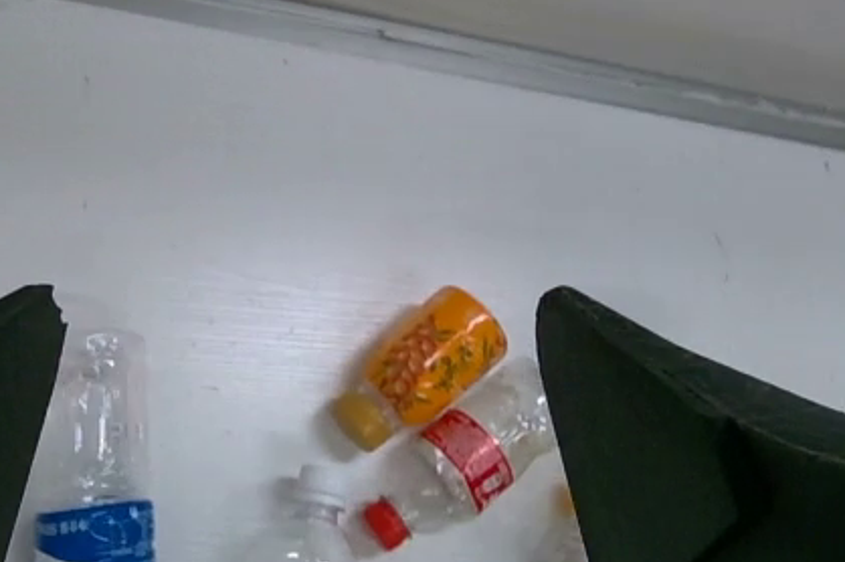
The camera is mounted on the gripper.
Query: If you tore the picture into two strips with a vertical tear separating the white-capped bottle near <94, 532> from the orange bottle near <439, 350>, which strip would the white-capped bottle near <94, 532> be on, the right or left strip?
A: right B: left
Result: B
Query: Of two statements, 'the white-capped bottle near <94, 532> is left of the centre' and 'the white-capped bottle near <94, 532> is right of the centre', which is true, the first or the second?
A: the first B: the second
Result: A
